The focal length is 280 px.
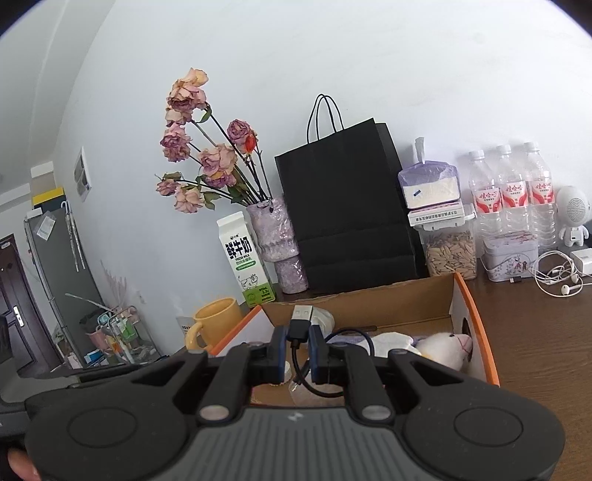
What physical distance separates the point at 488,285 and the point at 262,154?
620 mm

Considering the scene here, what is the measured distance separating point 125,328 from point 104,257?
2.187 ft

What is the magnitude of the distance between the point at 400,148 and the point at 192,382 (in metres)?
0.587

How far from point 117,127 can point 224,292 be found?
3.401 ft

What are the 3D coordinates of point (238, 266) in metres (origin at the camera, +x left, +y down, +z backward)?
(0.140, -0.001, -0.658)

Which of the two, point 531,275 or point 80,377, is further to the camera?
point 531,275

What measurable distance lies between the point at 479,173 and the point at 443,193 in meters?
0.126

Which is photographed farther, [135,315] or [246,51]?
[135,315]

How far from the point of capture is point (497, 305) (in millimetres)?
332

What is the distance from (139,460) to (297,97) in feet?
2.336

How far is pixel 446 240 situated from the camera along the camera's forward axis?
0.436m

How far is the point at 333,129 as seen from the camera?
0.570 metres

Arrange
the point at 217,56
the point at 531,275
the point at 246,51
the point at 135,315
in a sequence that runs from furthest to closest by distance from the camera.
the point at 135,315, the point at 217,56, the point at 246,51, the point at 531,275

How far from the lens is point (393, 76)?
455mm

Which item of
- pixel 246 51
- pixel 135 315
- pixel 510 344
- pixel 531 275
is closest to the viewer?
pixel 510 344

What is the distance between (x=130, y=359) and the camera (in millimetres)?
1558

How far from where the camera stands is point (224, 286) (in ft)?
3.329

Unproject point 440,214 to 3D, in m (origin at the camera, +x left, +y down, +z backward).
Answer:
(-0.230, -0.083, -0.390)

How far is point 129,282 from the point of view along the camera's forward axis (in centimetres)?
159.2

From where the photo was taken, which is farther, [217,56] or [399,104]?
[217,56]

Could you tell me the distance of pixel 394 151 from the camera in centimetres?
47.9

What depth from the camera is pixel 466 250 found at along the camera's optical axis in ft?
1.369

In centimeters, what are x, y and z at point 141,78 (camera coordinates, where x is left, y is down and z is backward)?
(68.0, -82.3, -84.9)
